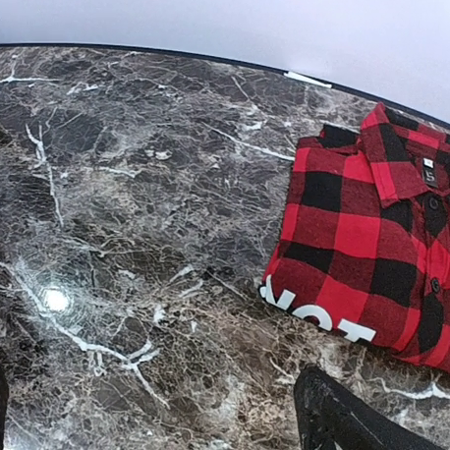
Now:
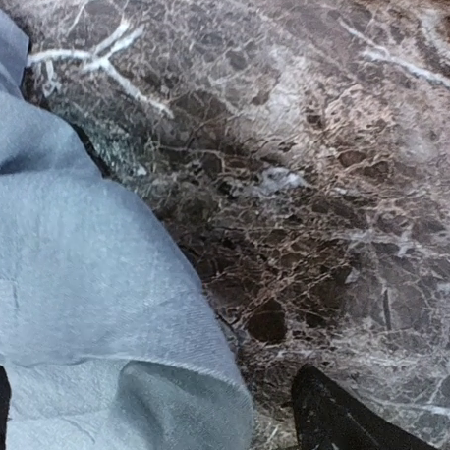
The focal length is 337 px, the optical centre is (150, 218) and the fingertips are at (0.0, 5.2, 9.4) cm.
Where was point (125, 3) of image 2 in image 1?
[150, 328]
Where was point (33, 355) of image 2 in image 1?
out of view
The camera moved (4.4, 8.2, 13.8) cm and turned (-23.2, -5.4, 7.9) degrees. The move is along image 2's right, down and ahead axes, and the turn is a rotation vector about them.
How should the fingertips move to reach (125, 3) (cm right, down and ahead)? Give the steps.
Match in image 1: (150, 328)
Lens distortion: too large to triangulate
Depth ≈ 14.4 cm
Right of the camera ≈ -1.2 cm
Down from the camera ≈ -10.7 cm
Offset = (right, down, depth) − fingertips = (-1.2, -10.7, 14.4) − (0.0, 5.2, 9.4) = (-1.2, -15.9, 5.0) cm
Would closing now pinch that exact spot? no
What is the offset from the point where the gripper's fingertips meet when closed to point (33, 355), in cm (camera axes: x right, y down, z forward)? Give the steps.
Match in image 1: out of view, so can't triangulate
Depth ≈ 13.4 cm
Right of the camera ≈ -5.1 cm
Down from the camera ≈ 6.0 cm
Offset = (right, down, depth) − fingertips = (-5.1, 6.0, 13.4) − (0.0, 5.2, 9.4) = (-5.1, 0.8, 4.0) cm
Would closing now pinch that exact spot? no
